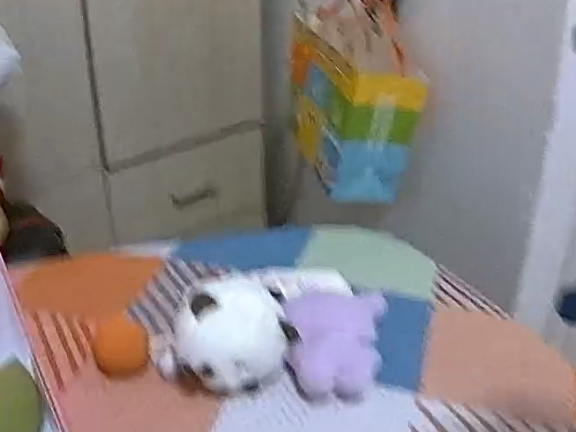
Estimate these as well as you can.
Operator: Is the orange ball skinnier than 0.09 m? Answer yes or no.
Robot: Yes
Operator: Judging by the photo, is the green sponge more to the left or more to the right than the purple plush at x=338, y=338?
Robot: left
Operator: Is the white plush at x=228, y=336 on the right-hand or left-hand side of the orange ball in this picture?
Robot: right
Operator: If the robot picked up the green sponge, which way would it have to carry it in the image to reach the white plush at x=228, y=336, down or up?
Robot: up
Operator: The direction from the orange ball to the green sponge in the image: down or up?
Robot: down
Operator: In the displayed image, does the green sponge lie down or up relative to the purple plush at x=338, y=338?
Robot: down
